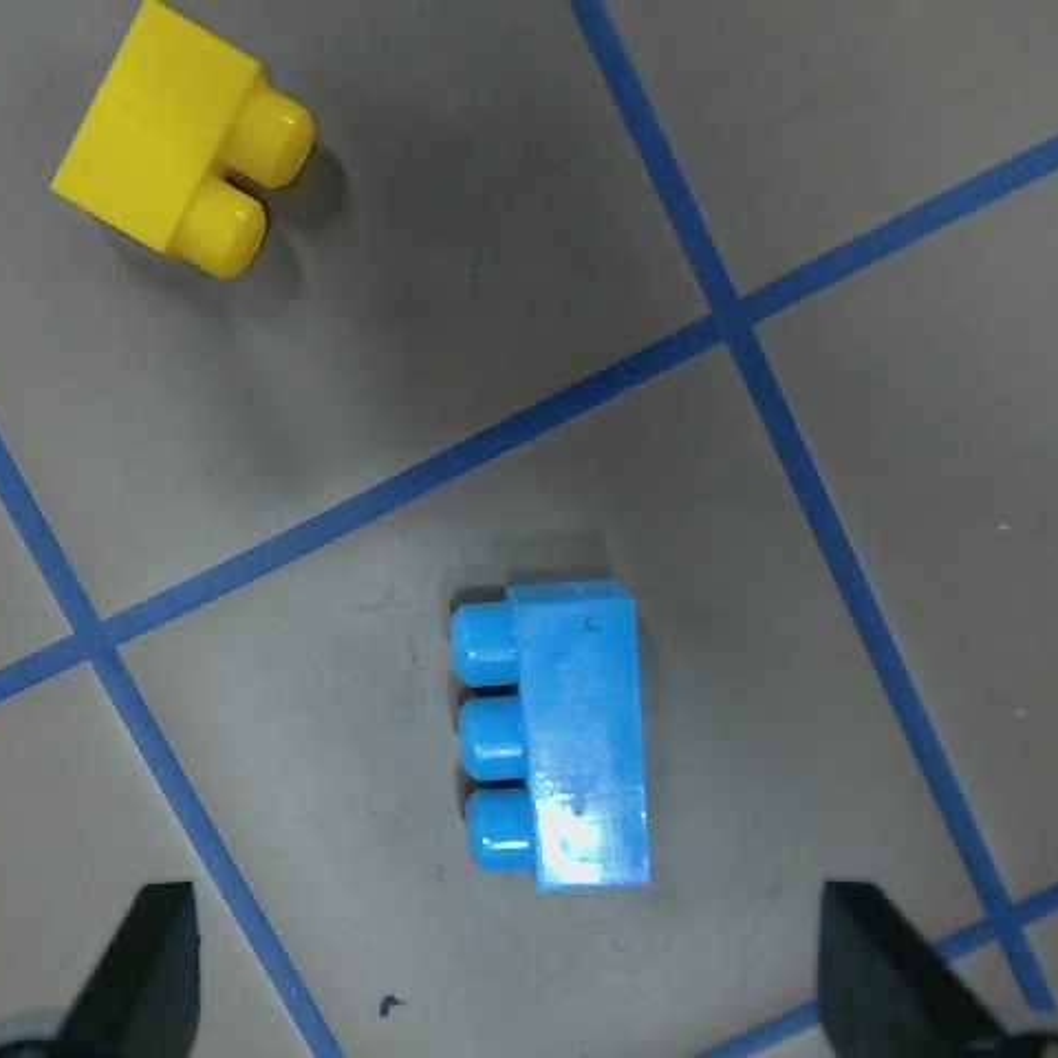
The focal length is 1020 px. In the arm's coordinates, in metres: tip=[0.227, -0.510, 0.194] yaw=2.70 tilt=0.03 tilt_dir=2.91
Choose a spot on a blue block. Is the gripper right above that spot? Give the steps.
Blue block: at (558, 750)
Where the gripper would land: (464, 656)
Error right in the image ≈ 0.029 m
Error up in the image ≈ -0.029 m
Image right, in the arm's axes = (cos(yaw), sin(yaw)) = (cos(2.70), sin(2.70)) = (-0.904, 0.427)
Image up, in the arm's axes = (-sin(yaw), cos(yaw)) = (-0.427, -0.904)
Move = error right × image right + error up × image up = 0.029 × (-0.904, 0.427) + (-0.029) × (-0.427, -0.904) = (-0.014, 0.039) m
New position = tip + move = (0.227, -0.510) + (-0.014, 0.039) = (0.213, -0.471) m
Distance to move = √((-0.014)² + 0.039²) = 0.041 m
Lined up (within 0.02 m)? 0.041 ≥ 0.02, so no
